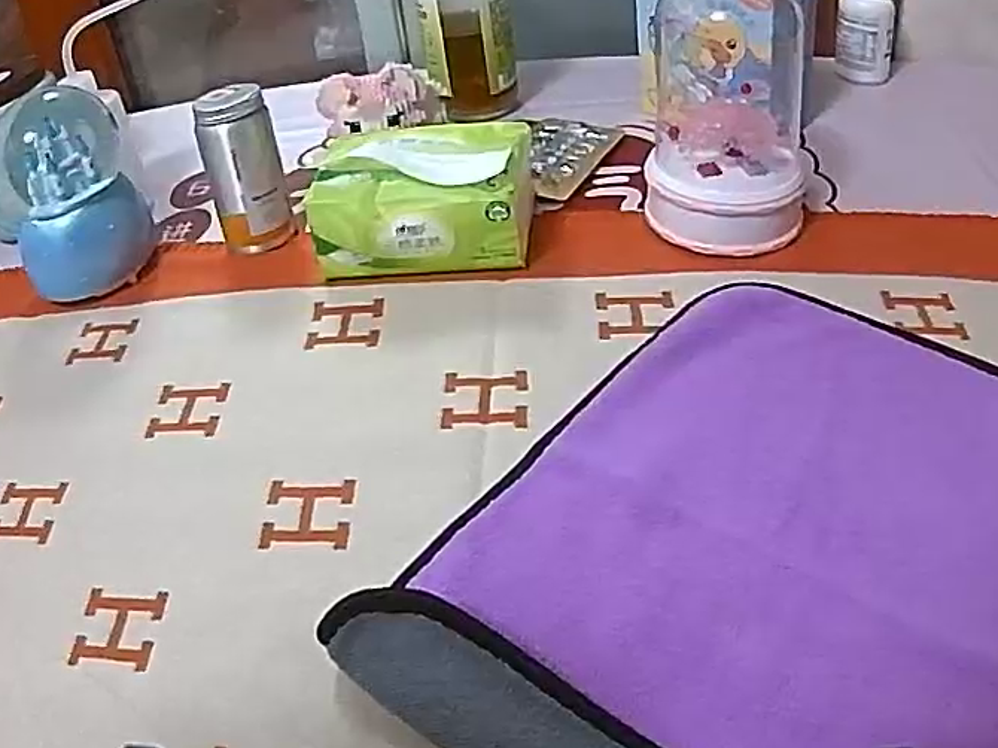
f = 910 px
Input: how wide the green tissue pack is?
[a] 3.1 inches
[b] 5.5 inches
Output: [b] 5.5 inches
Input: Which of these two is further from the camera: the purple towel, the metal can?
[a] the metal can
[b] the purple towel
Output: [a] the metal can
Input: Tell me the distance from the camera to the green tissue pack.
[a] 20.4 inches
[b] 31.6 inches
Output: [a] 20.4 inches
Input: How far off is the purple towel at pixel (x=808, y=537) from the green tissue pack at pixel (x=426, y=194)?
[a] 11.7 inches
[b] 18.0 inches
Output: [a] 11.7 inches
